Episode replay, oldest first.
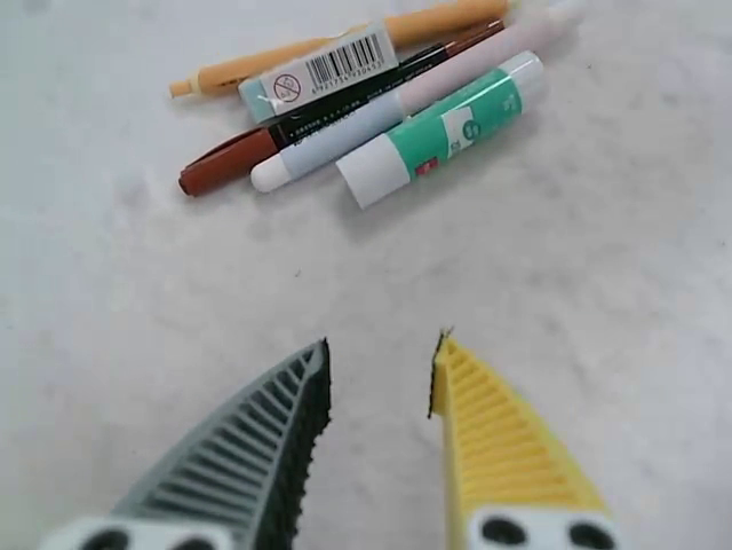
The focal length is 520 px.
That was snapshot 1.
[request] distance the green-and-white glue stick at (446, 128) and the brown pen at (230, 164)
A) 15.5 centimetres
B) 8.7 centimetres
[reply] B
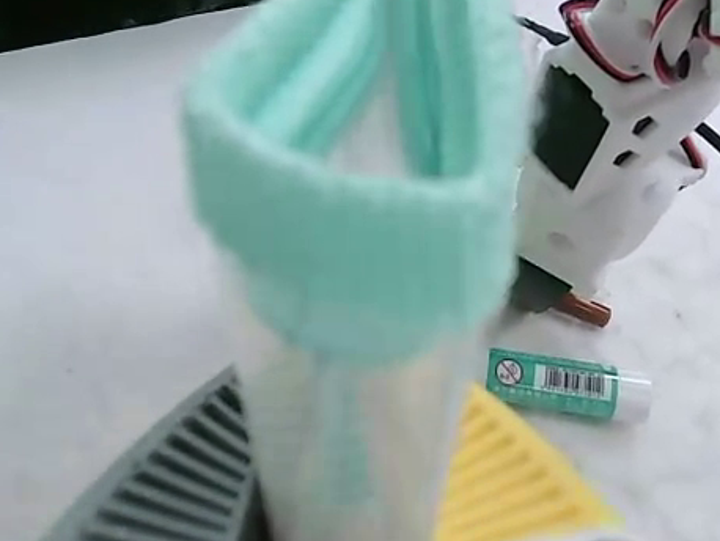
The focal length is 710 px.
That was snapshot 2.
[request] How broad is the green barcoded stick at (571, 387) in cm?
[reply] 2.0 centimetres.
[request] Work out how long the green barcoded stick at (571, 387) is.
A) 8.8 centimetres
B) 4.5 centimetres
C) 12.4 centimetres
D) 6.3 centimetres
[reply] D
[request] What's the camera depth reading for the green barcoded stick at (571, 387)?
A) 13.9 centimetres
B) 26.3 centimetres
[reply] B
